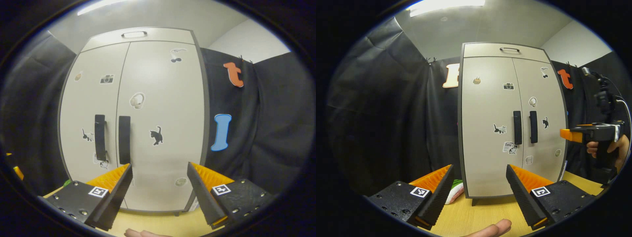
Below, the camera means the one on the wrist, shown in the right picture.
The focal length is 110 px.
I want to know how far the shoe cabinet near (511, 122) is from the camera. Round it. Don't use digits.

Sixteen inches.

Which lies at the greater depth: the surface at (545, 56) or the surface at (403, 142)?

The surface at (403, 142).

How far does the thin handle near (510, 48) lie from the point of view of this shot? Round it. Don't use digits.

Eighteen inches.

